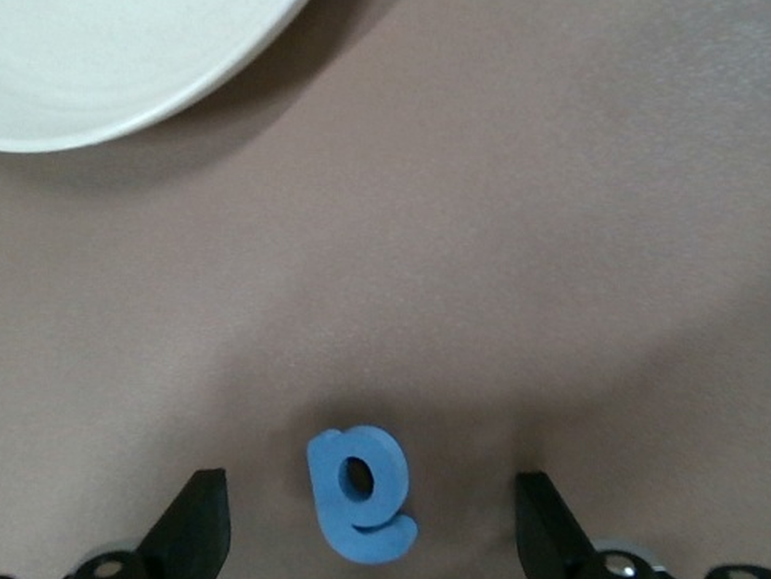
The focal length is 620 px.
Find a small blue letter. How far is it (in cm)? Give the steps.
Pixel: (364, 525)
Endpoints: (352, 428), (373, 563)
Apparent size = sqrt((373 - 352)**2 + (563 - 428)**2) = 137 px
True size ~ 3.3 cm
Distance = focal length * true size / apparent size = 620 * 3.3 / 137 = 14.9 cm
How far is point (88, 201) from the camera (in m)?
0.18
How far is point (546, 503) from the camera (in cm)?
13.1
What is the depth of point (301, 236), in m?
0.16
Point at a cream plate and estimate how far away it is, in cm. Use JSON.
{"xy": [75, 8], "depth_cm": 17.5}
